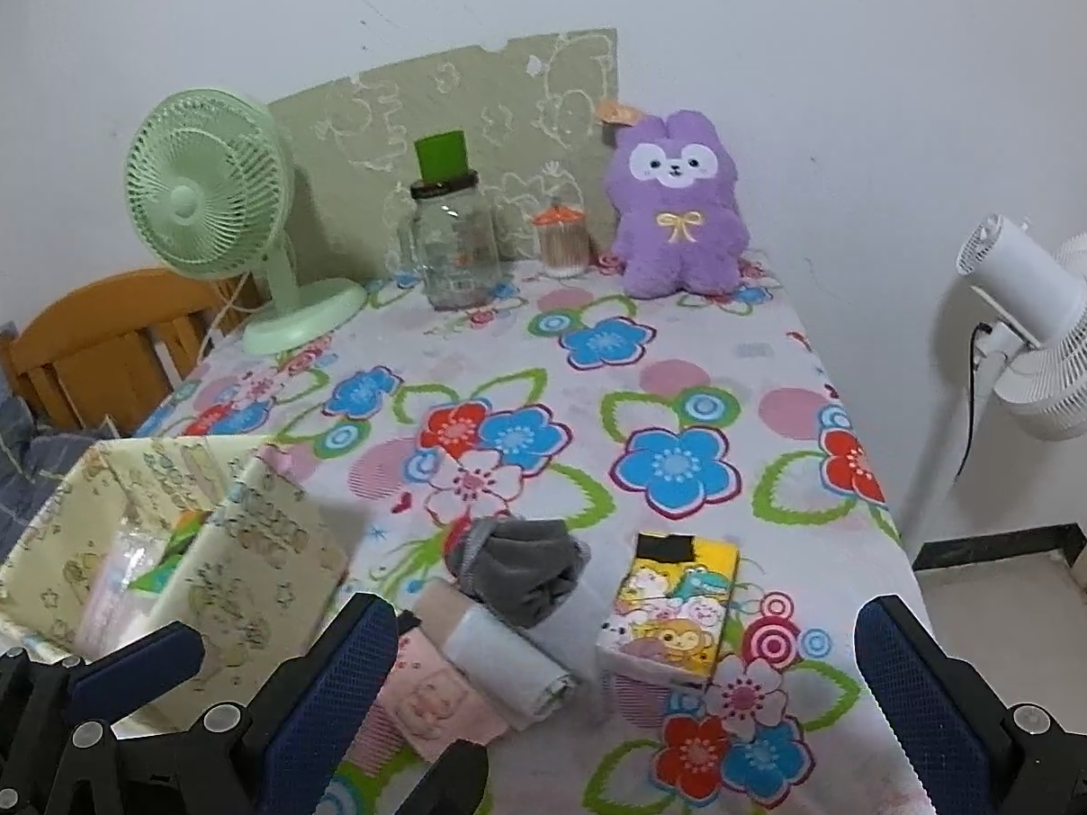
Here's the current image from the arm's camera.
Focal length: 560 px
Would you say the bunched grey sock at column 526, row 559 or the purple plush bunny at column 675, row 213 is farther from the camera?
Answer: purple plush bunny
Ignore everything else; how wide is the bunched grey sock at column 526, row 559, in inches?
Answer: 2.4
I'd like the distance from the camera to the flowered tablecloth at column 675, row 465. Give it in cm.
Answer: 34.8
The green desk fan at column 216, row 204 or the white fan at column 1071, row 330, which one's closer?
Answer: green desk fan
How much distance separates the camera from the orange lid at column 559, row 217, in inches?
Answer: 21.3
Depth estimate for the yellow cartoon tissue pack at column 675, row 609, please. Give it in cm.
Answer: 23.5
